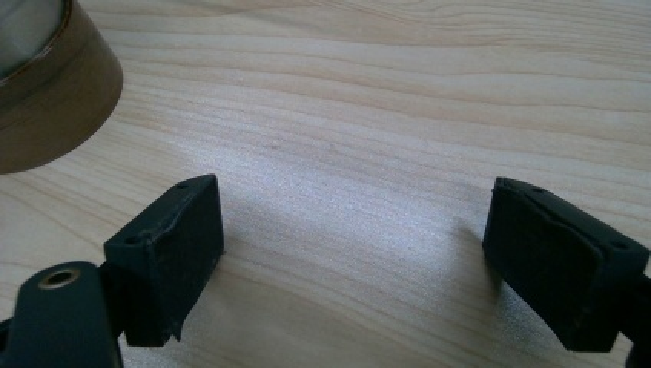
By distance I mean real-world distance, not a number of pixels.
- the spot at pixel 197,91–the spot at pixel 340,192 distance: 0.070 m
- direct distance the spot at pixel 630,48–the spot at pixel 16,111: 0.227 m
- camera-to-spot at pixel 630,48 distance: 0.140 m
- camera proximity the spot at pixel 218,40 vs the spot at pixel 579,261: The spot at pixel 579,261
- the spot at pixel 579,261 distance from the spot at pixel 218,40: 0.145 m
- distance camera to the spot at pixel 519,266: 0.078 m
